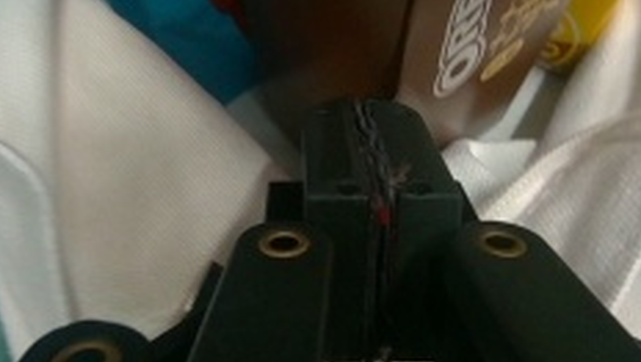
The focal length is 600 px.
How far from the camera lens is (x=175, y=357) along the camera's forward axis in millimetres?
65

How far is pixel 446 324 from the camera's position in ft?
0.25

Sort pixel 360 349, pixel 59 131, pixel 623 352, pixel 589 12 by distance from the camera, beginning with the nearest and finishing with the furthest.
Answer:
pixel 623 352, pixel 360 349, pixel 59 131, pixel 589 12

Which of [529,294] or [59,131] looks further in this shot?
[59,131]

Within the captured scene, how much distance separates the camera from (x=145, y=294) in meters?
0.10

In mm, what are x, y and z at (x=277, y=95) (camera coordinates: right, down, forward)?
(-12, -24, 164)

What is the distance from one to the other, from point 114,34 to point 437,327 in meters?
0.08

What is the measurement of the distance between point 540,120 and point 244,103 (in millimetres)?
87

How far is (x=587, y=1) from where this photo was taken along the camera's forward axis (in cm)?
15.2

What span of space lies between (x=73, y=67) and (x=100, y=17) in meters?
0.01

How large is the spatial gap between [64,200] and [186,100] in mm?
29

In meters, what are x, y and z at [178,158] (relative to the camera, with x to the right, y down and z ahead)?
(-0.027, -0.004, 0.113)

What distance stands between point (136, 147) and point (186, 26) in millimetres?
40

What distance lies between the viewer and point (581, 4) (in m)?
0.15

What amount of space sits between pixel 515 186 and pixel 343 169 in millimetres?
30

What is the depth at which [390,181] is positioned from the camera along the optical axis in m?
0.08

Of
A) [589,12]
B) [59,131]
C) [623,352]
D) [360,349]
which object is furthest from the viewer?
[589,12]

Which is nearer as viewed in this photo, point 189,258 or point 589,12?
point 189,258

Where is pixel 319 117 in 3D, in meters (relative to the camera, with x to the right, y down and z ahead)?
(0.000, -0.011, 0.099)

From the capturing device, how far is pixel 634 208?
0.09 meters

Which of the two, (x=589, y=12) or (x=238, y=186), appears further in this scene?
(x=589, y=12)

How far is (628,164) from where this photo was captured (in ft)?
0.33

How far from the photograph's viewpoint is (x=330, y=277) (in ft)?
0.23
